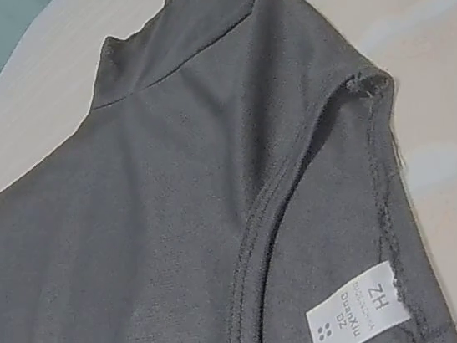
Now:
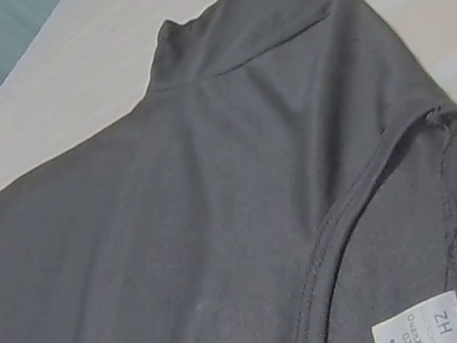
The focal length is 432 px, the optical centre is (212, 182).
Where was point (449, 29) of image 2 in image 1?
[372, 1]
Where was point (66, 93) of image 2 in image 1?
[23, 123]
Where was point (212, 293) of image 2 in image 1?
[148, 297]
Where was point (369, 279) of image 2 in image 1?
[301, 262]
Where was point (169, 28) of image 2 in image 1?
[111, 44]
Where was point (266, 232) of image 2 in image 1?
[198, 227]
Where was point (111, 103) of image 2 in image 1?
[61, 125]
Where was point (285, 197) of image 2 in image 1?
[215, 190]
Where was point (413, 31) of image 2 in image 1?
[338, 9]
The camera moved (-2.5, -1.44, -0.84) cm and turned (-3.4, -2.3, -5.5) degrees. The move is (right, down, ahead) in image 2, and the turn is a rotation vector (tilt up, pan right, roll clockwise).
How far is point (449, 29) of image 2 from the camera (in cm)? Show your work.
Same point in image 1: (372, 1)
Lens distortion: too large to triangulate
Estimated depth: about 19.5 cm
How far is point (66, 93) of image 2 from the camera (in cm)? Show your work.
Same point in image 1: (23, 123)
Lens distortion: too large to triangulate
Estimated depth: about 58.2 cm
